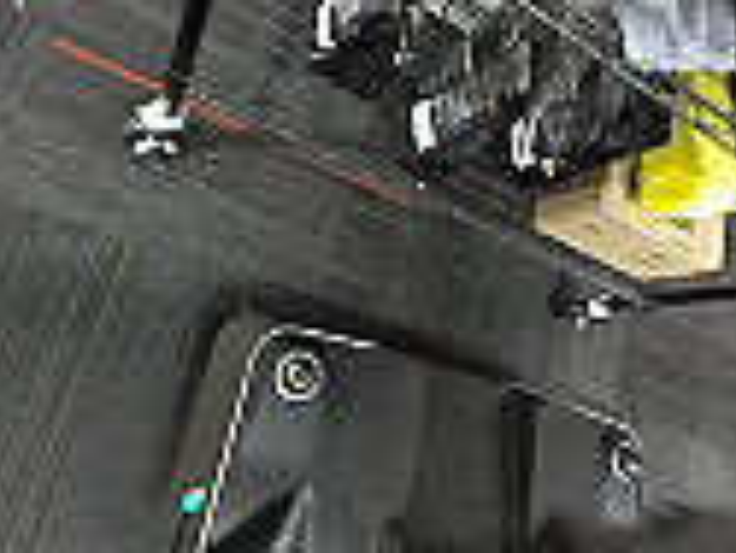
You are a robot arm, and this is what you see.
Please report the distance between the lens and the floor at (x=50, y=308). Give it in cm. 73.2
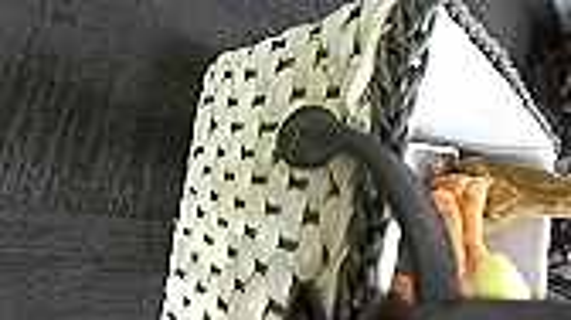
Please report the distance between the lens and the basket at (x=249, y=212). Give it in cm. 18.4
